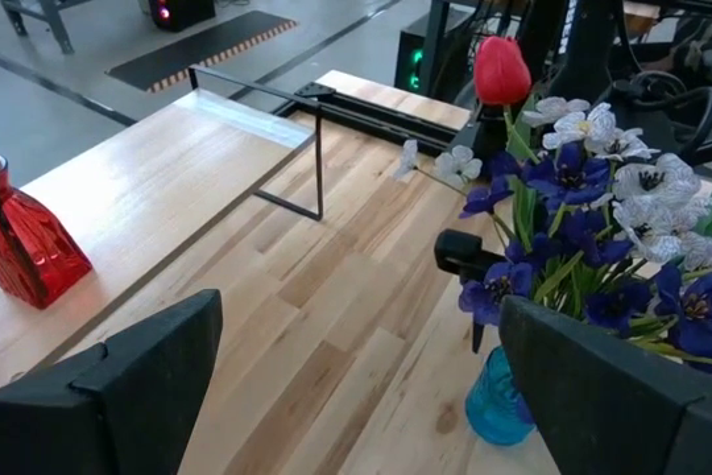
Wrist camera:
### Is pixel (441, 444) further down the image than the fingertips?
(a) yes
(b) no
(a)

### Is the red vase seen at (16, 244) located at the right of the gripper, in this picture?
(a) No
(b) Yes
(a)

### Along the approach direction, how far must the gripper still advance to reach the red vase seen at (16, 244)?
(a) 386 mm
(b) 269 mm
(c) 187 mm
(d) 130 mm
(c)

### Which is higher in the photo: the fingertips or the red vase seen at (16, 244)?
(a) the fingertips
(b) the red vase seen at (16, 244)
(b)

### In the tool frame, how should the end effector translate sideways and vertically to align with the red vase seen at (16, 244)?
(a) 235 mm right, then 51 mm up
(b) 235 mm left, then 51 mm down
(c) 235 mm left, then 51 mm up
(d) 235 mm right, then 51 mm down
(b)

